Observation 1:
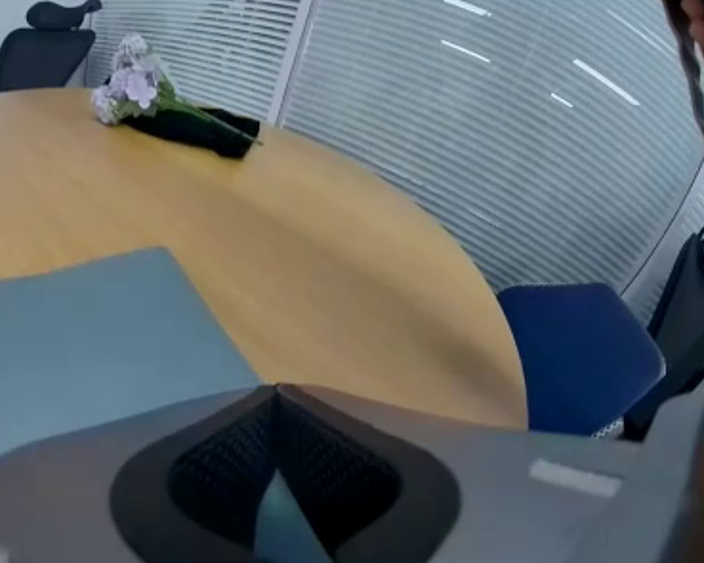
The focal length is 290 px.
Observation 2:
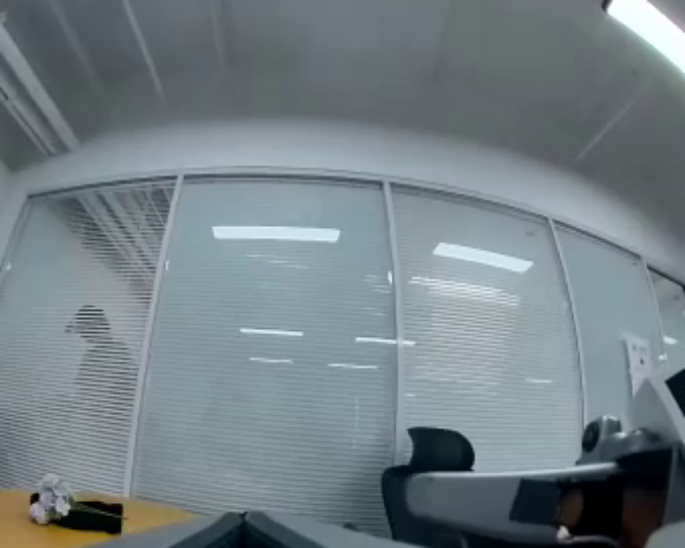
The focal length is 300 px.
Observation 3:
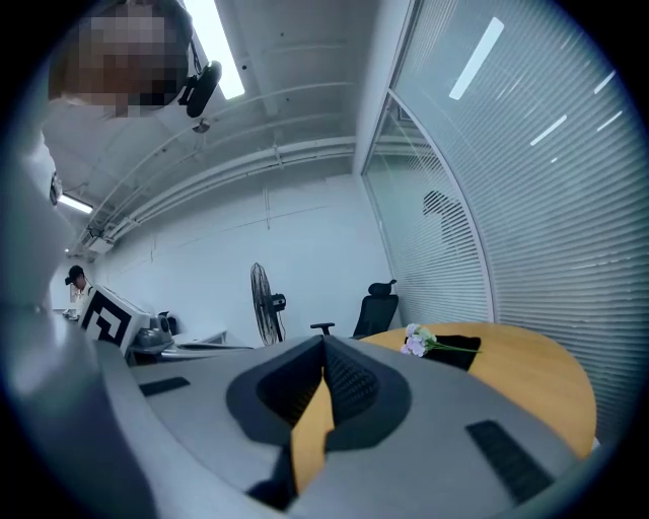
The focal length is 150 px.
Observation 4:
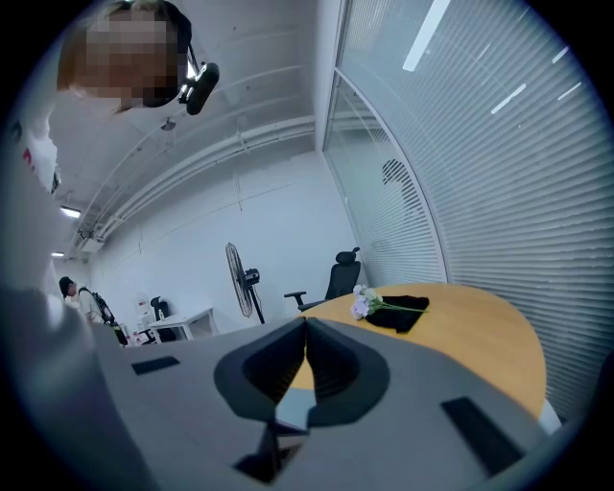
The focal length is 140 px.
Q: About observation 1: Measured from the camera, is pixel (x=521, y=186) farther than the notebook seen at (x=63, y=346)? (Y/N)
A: Y.
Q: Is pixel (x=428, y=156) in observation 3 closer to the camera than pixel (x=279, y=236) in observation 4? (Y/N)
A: Y.
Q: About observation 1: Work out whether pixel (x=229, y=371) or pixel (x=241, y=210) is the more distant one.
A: Pixel (x=241, y=210).
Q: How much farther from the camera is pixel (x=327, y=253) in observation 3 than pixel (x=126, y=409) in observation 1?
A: 71.8 in.
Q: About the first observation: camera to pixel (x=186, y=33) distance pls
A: 24.7 in.
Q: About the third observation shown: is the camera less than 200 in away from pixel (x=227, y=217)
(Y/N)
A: Y.
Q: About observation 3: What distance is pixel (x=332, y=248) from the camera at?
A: 76.0 in.
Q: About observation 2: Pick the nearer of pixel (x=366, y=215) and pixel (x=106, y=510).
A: Pixel (x=106, y=510).
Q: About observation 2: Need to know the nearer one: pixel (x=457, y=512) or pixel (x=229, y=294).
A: Pixel (x=457, y=512).
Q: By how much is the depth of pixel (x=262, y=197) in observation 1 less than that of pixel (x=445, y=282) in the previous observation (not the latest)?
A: 21.0 in.
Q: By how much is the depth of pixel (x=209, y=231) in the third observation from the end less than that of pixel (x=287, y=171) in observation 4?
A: 23.4 in.
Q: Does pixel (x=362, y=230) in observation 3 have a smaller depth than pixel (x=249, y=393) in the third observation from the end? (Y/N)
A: N.
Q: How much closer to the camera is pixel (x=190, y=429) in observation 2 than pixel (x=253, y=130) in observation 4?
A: 20.6 in.
